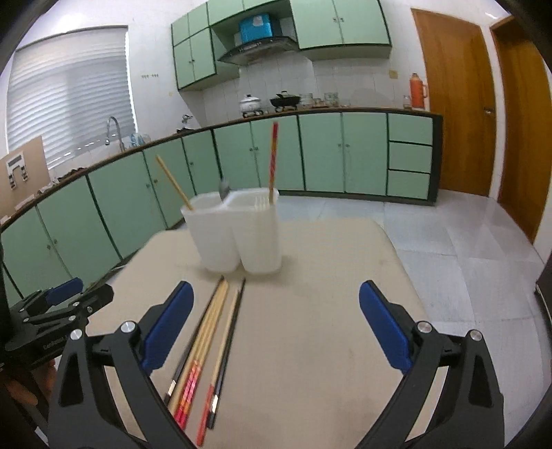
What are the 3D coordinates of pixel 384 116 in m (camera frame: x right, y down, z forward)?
(0.805, -0.821, 1.286)

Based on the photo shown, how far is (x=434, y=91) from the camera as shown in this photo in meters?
1.296

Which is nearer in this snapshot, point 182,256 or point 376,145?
point 182,256

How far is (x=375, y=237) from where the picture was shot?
1.263ft

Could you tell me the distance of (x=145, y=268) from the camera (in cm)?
38.8

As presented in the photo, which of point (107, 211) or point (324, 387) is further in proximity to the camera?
point (107, 211)

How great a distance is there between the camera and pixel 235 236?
317 millimetres

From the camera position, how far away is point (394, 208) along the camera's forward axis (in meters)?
1.510

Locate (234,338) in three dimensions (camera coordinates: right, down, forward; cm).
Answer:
(-5.4, 14.3, 23.8)

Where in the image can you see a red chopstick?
(273,159)

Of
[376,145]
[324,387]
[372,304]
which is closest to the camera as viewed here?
[372,304]

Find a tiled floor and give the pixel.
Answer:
(465, 241)

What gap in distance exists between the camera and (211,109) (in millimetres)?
2413

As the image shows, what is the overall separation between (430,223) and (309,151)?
1.141 meters

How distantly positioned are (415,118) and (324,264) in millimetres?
1530

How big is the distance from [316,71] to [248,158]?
46.39 inches

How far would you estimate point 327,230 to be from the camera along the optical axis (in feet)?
1.412

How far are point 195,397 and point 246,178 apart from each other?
81.57 inches

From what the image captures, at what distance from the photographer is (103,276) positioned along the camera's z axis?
3.616 feet
